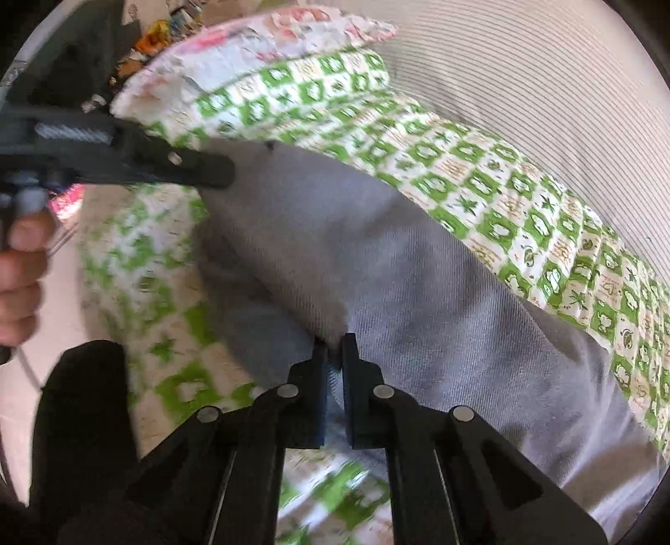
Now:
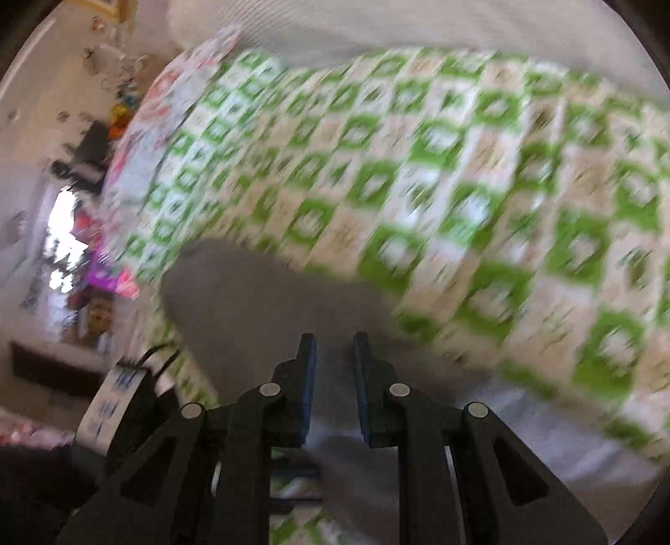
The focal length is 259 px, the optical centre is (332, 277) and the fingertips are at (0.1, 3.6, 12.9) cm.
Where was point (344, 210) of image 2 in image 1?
[478, 235]
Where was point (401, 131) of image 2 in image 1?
[517, 205]
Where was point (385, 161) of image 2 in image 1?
[508, 219]
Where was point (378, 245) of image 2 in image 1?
[507, 274]
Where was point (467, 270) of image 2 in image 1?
[551, 314]
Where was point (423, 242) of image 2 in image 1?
[528, 286]
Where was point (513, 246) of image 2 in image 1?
[576, 308]
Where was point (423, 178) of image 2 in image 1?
[531, 245]
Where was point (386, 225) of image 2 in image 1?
[512, 263]
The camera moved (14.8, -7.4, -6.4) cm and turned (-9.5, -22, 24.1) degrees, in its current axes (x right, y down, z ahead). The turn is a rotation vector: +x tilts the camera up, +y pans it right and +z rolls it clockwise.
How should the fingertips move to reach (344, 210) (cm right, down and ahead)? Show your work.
Match in image 1: (478, 235)
Lens distortion: too large to triangulate
Estimated depth ≈ 19.3 cm
Right of the camera = (x - centre x) * depth / focal length = (344 - 332) * 19.3 / 259 = 0.9 cm
Down from the camera = (y - centre y) * depth / focal length = (210 - 277) * 19.3 / 259 = -5.0 cm
Offset = (right, down, depth) - fingertips = (0.9, -5.0, 19.3) - (0.1, 3.6, 12.9) = (0.8, -8.6, 6.4) cm
Between the fingers? no
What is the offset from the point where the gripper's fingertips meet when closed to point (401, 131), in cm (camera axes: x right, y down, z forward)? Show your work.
Match in image 1: (517, 205)
Lens distortion: too large to triangulate
Estimated depth ≈ 17.7 cm
Right of the camera ≈ 5.5 cm
Down from the camera ≈ -11.6 cm
Offset = (right, down, depth) - fingertips = (5.5, -11.6, 17.7) - (0.1, 3.6, 12.9) = (5.4, -15.2, 4.8) cm
Between the fingers? no
